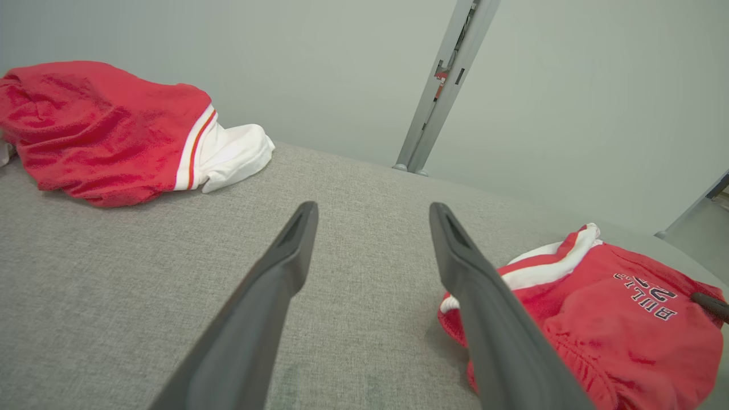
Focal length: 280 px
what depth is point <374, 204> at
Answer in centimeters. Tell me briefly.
The z-distance from the camera to point <374, 204> is 30.8cm.
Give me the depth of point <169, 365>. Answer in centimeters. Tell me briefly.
Point <169, 365> lies at roughly 14.4cm from the camera.
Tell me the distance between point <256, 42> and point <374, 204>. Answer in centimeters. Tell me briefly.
Measured point to point, point <256, 42> and point <374, 204> are 45.8cm apart.
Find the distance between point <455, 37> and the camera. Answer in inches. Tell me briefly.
Seen from the camera, point <455, 37> lies at a depth of 22.3in.
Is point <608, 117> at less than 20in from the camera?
No
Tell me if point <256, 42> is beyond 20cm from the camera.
Yes
